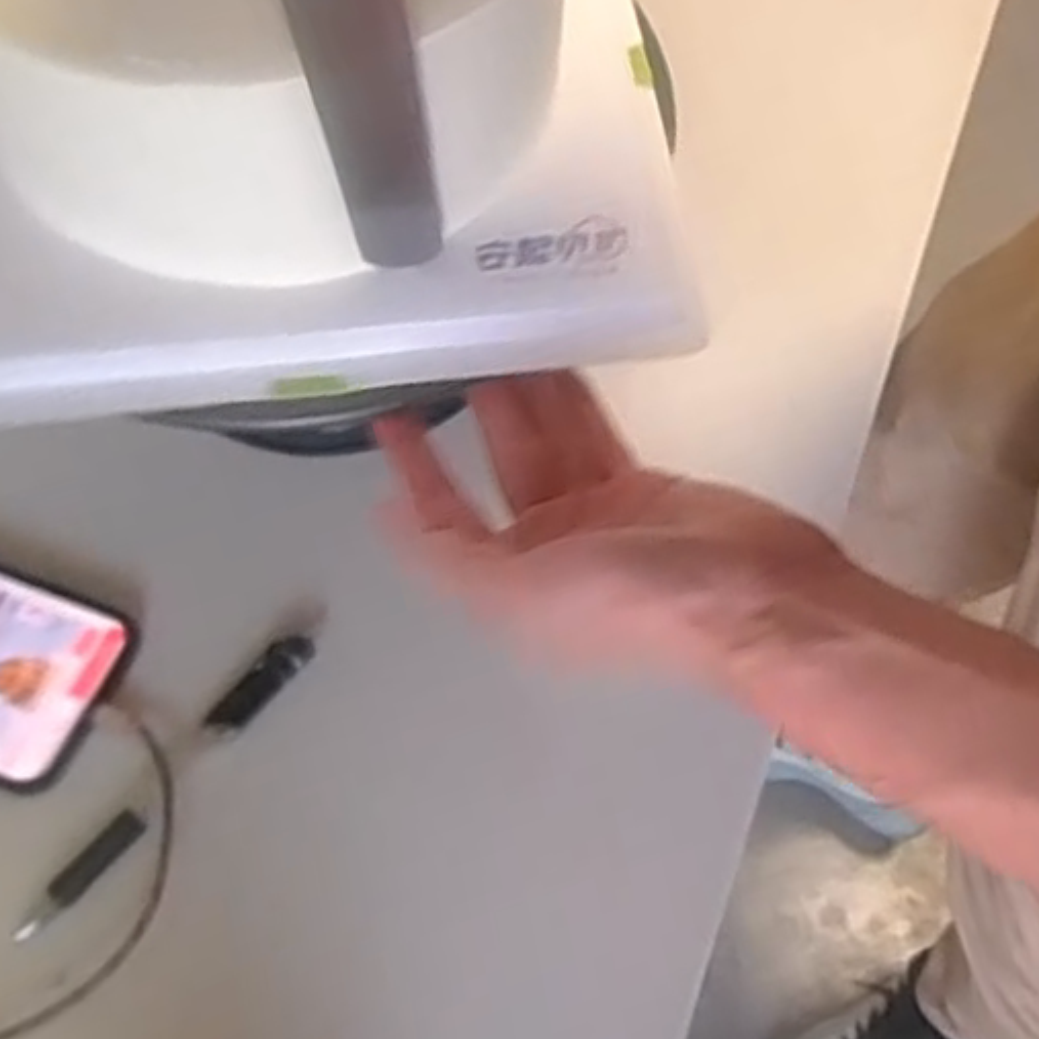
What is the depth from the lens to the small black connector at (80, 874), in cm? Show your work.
Edge pixels: (14, 939), (142, 813)
Physical size parallel to the image plane ≈ 6.4 cm
Size in pixels = √((142 − 14)² + (939 − 813)²) = 180 px
Focal length ≈ 1250 px
Distance from the camera = focal length × physical size / size in pixels = 1250 × 6.4 / 180 = 44.4 cm
